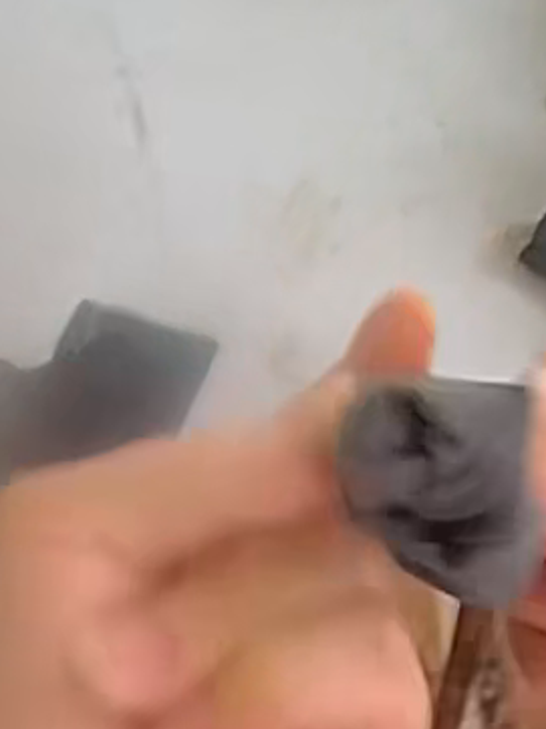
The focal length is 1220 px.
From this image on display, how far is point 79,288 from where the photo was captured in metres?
0.462

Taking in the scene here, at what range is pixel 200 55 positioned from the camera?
521 millimetres

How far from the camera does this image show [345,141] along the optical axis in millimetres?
495

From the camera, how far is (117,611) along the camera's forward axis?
170mm

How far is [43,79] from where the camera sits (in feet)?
1.698

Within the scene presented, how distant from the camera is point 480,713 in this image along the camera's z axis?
369 millimetres

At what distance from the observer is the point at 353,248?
46.8cm

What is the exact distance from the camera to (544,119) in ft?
1.639

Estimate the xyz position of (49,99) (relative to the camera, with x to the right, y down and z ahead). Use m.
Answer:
(-0.090, -0.105, 0.512)

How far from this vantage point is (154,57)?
0.521 meters
